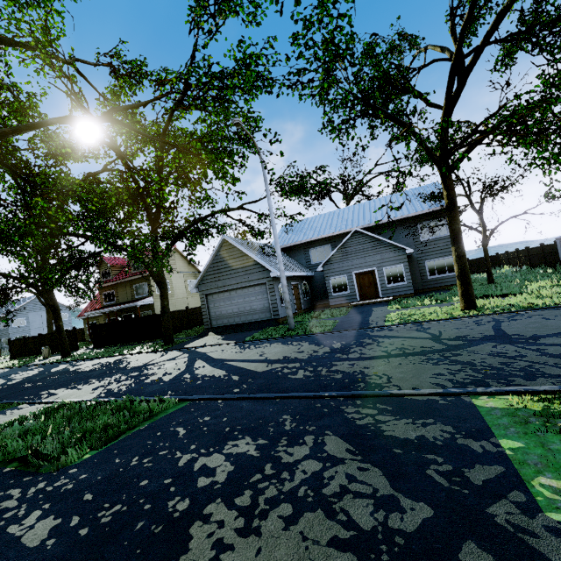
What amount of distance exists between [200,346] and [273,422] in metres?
11.6

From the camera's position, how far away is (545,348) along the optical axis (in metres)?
5.71

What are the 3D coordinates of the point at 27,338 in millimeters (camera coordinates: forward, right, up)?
(29328, -26441, -6095)

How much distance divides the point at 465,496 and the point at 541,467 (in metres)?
0.84

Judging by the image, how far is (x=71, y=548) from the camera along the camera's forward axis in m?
2.49

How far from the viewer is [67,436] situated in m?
4.89

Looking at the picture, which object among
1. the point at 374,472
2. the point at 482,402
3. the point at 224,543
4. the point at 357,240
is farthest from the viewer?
the point at 357,240

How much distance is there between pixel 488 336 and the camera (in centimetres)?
731

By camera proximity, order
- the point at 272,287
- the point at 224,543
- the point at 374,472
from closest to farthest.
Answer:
the point at 224,543, the point at 374,472, the point at 272,287

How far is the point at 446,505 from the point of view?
226 centimetres

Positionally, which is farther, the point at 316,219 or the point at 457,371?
the point at 316,219

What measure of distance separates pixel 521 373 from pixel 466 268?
7655 mm

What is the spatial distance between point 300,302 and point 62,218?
15.7 m

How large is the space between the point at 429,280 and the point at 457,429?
20.9m

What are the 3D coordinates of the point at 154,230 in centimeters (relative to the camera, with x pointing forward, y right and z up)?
(1697, -761, 305)

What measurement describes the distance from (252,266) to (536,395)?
1615cm

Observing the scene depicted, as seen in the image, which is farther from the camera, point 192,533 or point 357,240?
point 357,240

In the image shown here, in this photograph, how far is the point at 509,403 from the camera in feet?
12.3

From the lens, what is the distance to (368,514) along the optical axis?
230 centimetres

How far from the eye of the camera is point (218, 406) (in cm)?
567

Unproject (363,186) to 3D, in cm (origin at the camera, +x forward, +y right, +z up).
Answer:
(4484, 1324, 1506)

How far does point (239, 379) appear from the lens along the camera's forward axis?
736cm

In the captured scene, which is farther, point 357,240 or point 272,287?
point 357,240
